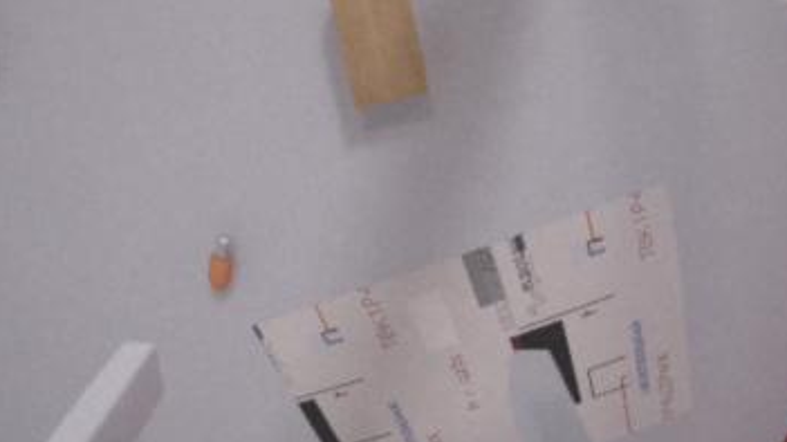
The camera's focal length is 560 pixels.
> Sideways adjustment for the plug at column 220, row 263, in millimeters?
left by 93 mm
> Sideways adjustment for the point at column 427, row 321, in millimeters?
right by 39 mm
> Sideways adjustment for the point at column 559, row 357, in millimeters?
right by 137 mm
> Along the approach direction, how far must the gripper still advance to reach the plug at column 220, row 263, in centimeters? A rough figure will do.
approx. 21 cm
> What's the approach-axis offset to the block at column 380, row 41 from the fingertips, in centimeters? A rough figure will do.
approx. 20 cm
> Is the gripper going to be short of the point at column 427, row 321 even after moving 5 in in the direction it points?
yes
